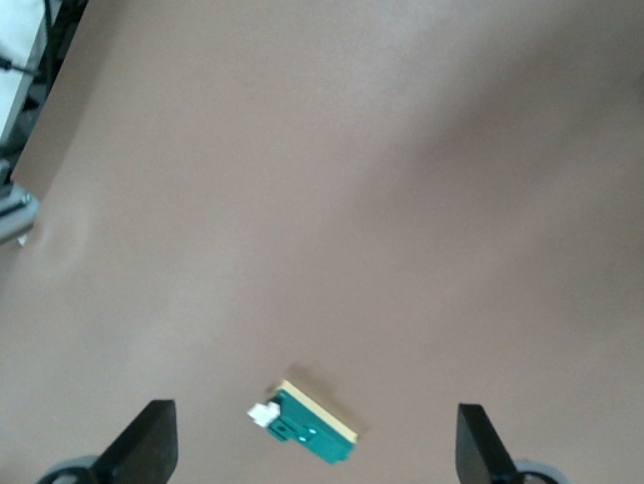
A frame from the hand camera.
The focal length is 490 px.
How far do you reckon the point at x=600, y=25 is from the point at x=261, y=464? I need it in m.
They're about 0.670 m apart.
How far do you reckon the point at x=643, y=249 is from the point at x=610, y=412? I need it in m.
They're about 0.200 m apart.
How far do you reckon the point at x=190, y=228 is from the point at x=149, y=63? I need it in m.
They're about 0.175 m apart.
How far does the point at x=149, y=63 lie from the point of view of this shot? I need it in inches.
18.7 in, roughly.
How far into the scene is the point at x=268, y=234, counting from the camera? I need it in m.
Somewhere near 0.526 m.
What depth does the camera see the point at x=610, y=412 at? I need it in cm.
Roughly 50.9 cm.
